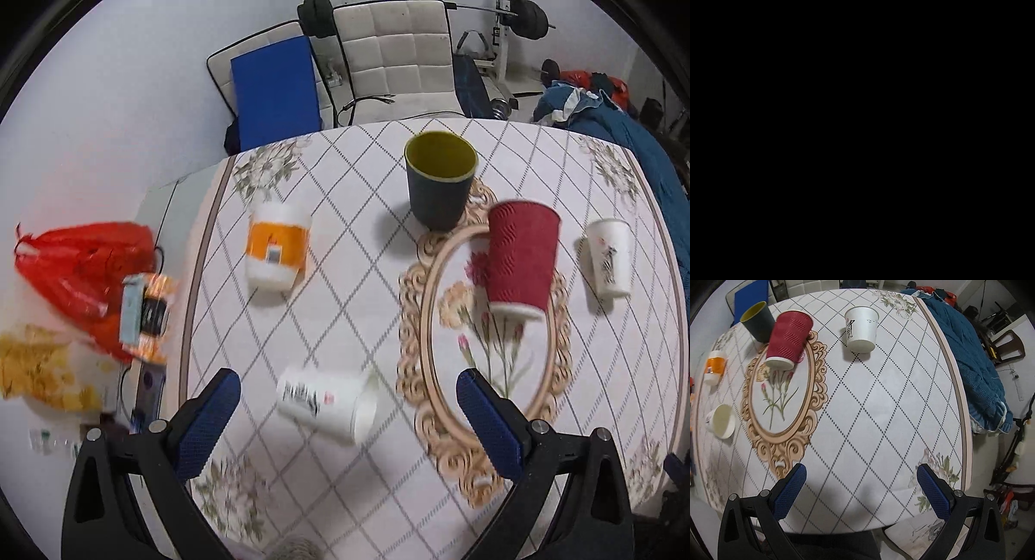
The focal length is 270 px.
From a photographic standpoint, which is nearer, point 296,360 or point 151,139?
point 296,360

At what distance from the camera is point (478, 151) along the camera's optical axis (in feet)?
1.024

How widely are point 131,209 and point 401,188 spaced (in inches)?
25.46

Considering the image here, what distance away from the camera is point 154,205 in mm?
483

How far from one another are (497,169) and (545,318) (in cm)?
21.1

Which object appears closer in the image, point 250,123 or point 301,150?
point 301,150

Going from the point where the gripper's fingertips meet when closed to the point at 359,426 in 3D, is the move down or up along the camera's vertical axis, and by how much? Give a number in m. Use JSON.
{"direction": "down", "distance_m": 0.096}

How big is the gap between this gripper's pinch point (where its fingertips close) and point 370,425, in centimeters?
15.6

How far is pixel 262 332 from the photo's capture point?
315 mm

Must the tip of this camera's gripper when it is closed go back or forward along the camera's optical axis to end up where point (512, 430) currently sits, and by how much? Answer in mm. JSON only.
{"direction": "back", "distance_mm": 64}

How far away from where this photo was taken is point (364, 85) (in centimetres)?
76.5

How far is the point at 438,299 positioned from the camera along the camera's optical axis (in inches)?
10.85

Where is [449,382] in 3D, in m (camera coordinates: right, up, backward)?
(0.105, -0.092, -0.249)

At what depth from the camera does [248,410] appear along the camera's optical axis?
0.291m

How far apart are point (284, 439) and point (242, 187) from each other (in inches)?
15.32

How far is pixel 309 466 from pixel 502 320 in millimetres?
271

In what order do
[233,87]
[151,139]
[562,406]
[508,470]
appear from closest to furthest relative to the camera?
[508,470] < [562,406] < [151,139] < [233,87]

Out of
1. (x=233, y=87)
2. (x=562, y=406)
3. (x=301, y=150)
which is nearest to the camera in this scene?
(x=562, y=406)

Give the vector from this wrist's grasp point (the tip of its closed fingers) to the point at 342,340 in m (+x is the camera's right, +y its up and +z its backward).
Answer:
(-0.005, -0.018, -0.158)

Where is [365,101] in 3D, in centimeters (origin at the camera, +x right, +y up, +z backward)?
(7.5, 71.9, -80.9)

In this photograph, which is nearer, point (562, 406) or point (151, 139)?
point (562, 406)

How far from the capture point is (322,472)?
0.250m

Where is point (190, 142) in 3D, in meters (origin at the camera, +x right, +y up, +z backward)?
(-0.516, 0.500, -0.662)

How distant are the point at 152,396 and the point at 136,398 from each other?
63 millimetres

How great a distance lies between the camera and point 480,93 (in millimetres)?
1019

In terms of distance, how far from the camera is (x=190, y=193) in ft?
1.458

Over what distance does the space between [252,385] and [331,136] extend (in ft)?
1.286
